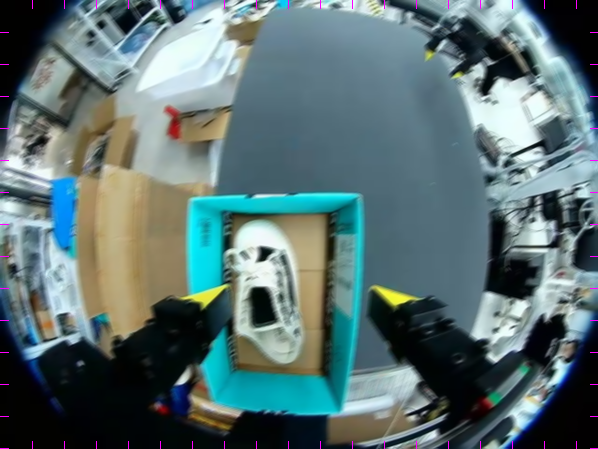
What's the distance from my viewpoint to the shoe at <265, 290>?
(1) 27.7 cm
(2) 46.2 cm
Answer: 1
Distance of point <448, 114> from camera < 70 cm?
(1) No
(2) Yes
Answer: 2
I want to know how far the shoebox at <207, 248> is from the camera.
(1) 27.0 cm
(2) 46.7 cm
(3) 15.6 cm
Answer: 1
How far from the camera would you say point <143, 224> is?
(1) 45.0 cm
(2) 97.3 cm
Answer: 1
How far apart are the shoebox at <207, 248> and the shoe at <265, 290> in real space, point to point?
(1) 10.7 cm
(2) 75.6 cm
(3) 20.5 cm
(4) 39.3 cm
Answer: 1
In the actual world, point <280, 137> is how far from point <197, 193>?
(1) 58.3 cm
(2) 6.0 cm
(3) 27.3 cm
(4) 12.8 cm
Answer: 1
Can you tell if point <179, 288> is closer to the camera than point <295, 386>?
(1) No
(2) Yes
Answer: 1
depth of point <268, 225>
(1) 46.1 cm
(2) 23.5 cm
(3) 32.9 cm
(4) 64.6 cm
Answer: 3
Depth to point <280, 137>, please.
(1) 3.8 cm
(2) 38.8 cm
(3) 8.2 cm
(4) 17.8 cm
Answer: 2
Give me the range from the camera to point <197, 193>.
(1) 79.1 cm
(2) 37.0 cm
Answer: 1
